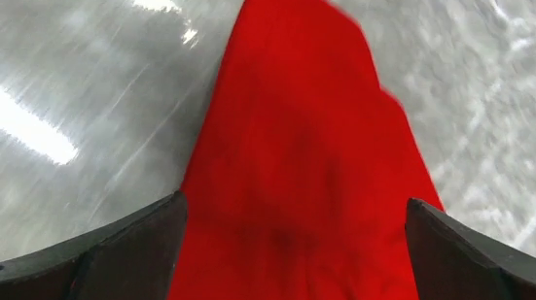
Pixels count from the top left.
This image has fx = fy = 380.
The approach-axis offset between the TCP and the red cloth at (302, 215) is 4 cm.
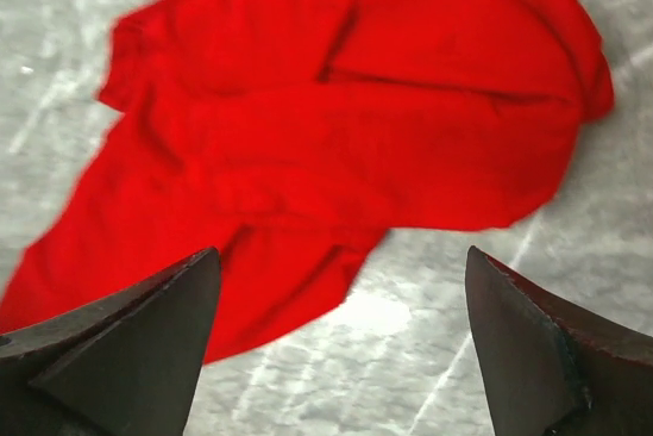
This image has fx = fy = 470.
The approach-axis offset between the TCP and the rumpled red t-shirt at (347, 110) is 11 cm.
